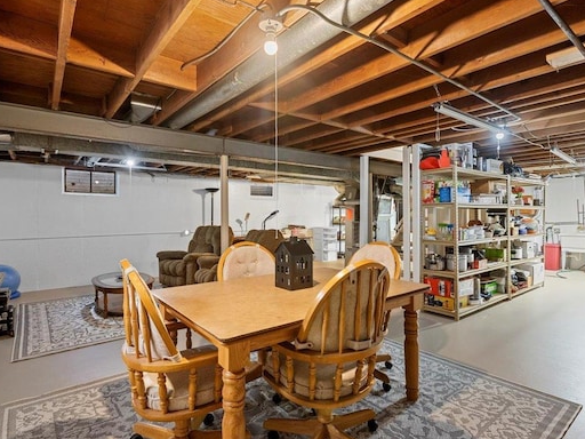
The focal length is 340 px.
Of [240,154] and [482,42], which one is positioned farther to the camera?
[240,154]

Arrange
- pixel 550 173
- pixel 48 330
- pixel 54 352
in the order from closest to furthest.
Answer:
pixel 54 352
pixel 48 330
pixel 550 173

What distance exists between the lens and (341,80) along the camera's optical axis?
2.69 metres

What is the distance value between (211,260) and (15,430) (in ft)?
9.25

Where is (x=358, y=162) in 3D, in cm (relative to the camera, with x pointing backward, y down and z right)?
(-578, -97, 113)

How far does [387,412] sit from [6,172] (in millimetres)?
6576

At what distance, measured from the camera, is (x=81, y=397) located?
240 cm

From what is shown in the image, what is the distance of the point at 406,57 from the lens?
2.10m

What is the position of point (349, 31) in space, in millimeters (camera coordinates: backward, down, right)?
(-1658, -927, 280)

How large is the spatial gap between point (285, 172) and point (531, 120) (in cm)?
364

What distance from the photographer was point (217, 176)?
7.53 m

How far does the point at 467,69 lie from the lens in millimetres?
2294

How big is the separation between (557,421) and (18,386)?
3.73m

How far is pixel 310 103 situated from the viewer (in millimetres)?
3011

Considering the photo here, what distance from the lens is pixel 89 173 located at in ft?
20.8

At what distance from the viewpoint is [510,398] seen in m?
2.37

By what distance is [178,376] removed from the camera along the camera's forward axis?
5.42 feet

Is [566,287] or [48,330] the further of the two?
[566,287]

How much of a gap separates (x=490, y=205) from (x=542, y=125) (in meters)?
1.23

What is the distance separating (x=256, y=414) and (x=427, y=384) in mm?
1320

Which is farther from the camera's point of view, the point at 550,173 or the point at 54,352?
the point at 550,173

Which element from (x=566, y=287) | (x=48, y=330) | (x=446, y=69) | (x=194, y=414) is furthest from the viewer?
(x=566, y=287)

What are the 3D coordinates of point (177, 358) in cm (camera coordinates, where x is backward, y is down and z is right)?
(-148, 60, -50)
